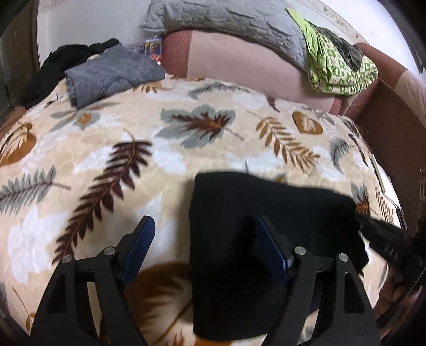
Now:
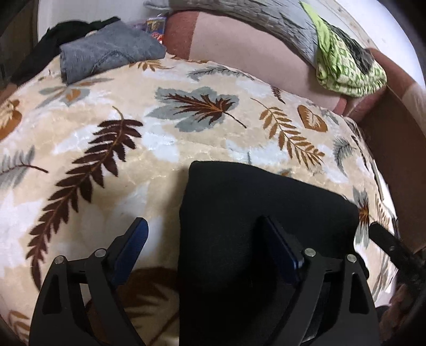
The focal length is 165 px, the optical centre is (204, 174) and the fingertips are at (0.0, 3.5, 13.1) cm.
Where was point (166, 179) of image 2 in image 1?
[177, 189]
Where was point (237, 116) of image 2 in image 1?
[234, 129]
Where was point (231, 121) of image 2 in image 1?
[229, 135]
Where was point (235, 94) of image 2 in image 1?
[232, 109]
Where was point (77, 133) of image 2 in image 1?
[94, 154]
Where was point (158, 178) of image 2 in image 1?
[169, 189]
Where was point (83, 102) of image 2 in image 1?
[96, 126]
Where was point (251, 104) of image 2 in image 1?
[247, 117]
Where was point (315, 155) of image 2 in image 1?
[310, 158]
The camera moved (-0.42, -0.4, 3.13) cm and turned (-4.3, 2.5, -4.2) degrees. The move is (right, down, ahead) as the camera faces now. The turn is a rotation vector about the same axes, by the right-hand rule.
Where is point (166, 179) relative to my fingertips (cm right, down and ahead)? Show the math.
Same point in image 1: (177, 189)
Lens distortion: small
Corrected for the turn = (177, 189) rotated by (4.3, -2.5, 4.2) degrees = (169, 174)
Disparity in y = 174 - 179 = -5 px, too small to triangulate
Estimated depth: about 16.1 cm
Right of the camera = (x - centre x) * depth / focal length = (166 - 204) * 16.1 / 165 = -3.7 cm
Down from the camera = (y - centre y) * depth / focal length = (179 - 174) * 16.1 / 165 = 0.5 cm
Offset = (right, down, depth) - fingertips = (-3.7, 0.5, 16.1) - (0.0, 3.5, 13.1) = (-3.7, -3.0, 3.0) cm
Between the fingers? no
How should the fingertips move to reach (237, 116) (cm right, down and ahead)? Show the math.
Same point in image 1: (234, 129)
Lens distortion: small
Corrected for the turn = (234, 129) rotated by (4.3, -2.5, 4.2) degrees = (231, 118)
Disparity in x = 231 - 237 = -6 px, too small to triangulate
Estimated depth: about 25.5 cm
Right of the camera: about 5.3 cm
Down from the camera: about -9.5 cm
Offset = (right, down, depth) - fingertips = (5.3, -9.5, 25.5) - (0.0, 3.5, 13.1) = (5.3, -13.0, 12.4) cm
Between the fingers? no
